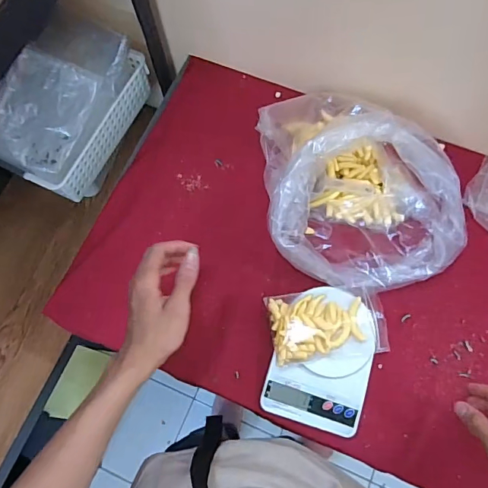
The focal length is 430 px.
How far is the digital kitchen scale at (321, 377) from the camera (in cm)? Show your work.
Edge pixels: (327, 286), (328, 432)
Actual size ≈ 19.7 cm
Size in the image = √((328 - 327)² + (432 - 286)²) = 146 px
Depth = focal length × actual size / size in the image = 430 × 19.7 / 146 = 58.0 cm
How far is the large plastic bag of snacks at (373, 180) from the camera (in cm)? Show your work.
Edge pixels: (267, 192), (461, 192)
Actual size ≈ 27.1 cm
Size in the image = 461 - 267 = 194 px
Depth = focal length × actual size / size in the image = 430 × 27.1 / 194 = 60.1 cm
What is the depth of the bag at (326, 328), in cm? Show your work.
Edge pixels: (271, 331), (385, 316)
Actual size ≈ 15.2 cm
Size in the image = √((385 - 271)² + (331 - 316)²) = 115 px
Depth = focal length × actual size / size in the image = 430 × 15.2 / 115 = 56.8 cm
